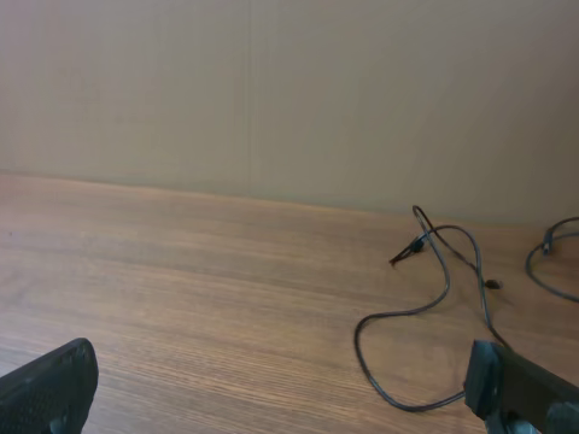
Q: Depth estimate for point <288, 99>, please. In centimeters, please. Roughly is fine.
A: The camera is 59 cm from point <288, 99>.
Q: Depth estimate for point <303, 357>, please. In centimeters, please. Roughly is fine.
A: The camera is 34 cm from point <303, 357>.
Q: Depth estimate for point <29, 263>, please. In centimeters, please. Roughly is fine.
A: The camera is 47 cm from point <29, 263>.
Q: Depth estimate for point <573, 63>, please. In centimeters, please. Roughly is fine.
A: The camera is 49 cm from point <573, 63>.
Q: Depth estimate for point <443, 221>, please. In centimeters, please. Roughly is fine.
A: The camera is 60 cm from point <443, 221>.
Q: Depth estimate for point <541, 199>, please. In centimeters, please. Roughly is fine.
A: The camera is 57 cm from point <541, 199>.
Q: Is point <288, 345> less than 10 cm away from where the picture was taken? Yes or no?
A: No
Q: how far point <288, 345> from point <541, 199>
In centimeters, please. Roughly is fine.
A: approx 45 cm
